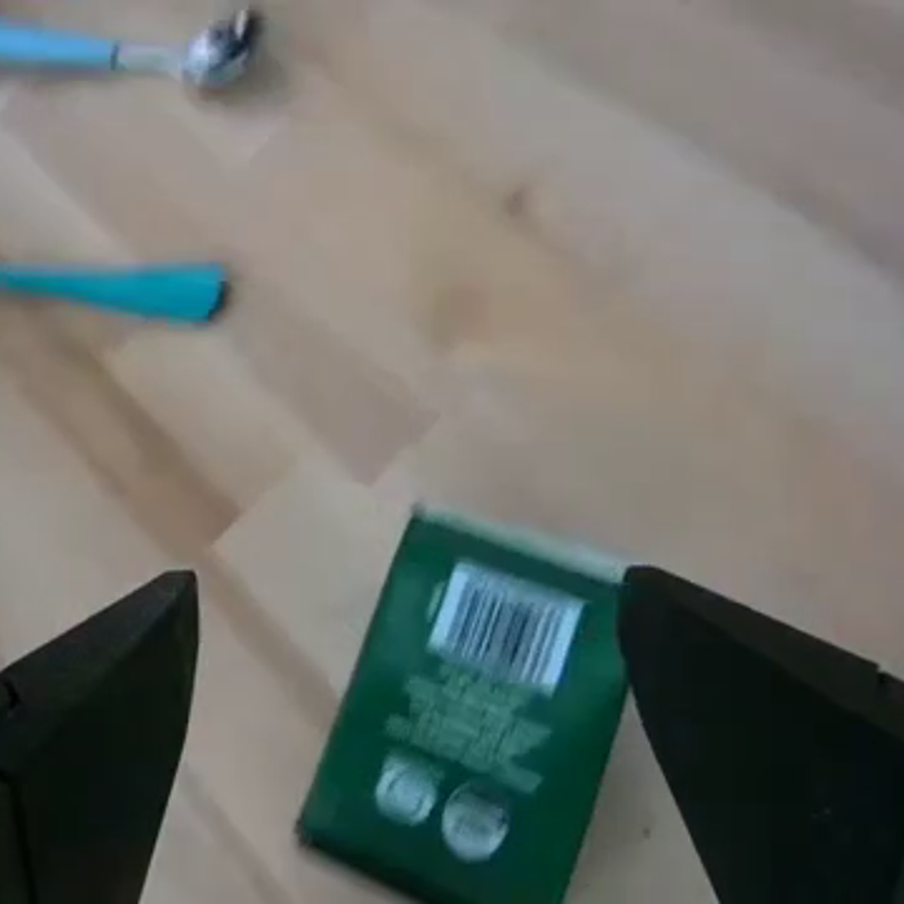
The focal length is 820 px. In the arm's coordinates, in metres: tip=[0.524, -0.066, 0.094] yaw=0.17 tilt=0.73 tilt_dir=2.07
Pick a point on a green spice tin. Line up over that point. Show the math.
Green spice tin: at (468, 724)
Spot straight below the gripper: (481, 656)
Error right in the picture ≈ -0.004 m
Error up in the picture ≈ -0.015 m
Picture right, in the arm's axes = (cos(yaw), sin(yaw)) = (cos(0.17), sin(0.17)) = (0.986, 0.169)
Picture up, in the arm's axes = (-sin(yaw), cos(yaw)) = (-0.169, 0.986)
Move = error right * picture right + error up * picture up = -0.004 * (0.986, 0.169) + (-0.015) * (-0.169, 0.986) = (-0.001, -0.015) m
New position = tip + move = (0.524, -0.066) + (-0.001, -0.015) = (0.523, -0.081) m
Distance to move = sqrt((-0.001)^2 + (-0.015)^2) = 0.015 m
Lined up already (within 0.02 m)? 0.015 < 0.02, so yes
